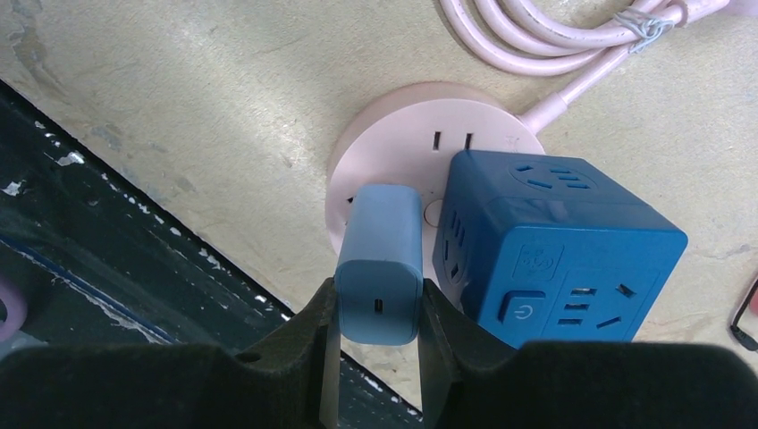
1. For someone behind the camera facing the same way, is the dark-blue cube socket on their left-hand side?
no
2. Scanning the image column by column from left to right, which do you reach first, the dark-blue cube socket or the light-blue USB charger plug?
the light-blue USB charger plug
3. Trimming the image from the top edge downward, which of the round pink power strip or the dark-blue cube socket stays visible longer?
the dark-blue cube socket
